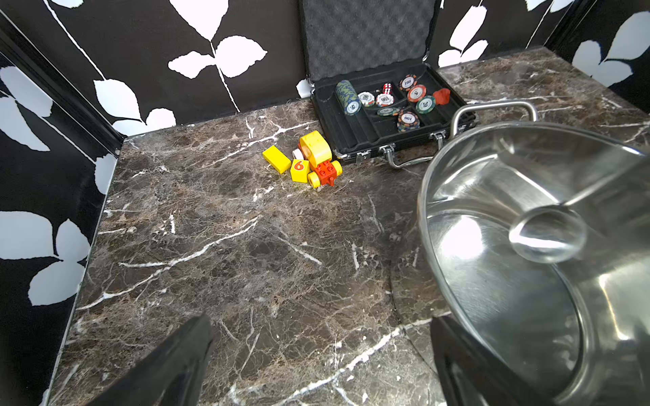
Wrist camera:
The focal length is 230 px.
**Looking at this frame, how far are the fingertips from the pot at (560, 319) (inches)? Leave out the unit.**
14.7

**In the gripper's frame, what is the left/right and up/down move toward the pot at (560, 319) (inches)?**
12.0 to the right and 6.8 down

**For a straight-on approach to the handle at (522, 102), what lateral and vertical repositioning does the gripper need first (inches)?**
9.1 to the right and 2.4 up

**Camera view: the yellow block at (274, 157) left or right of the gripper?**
left

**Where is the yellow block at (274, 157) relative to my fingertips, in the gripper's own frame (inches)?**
3.5 to the left, 2.0 down and 14.7 forward

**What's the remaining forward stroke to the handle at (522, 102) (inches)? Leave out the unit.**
8.5

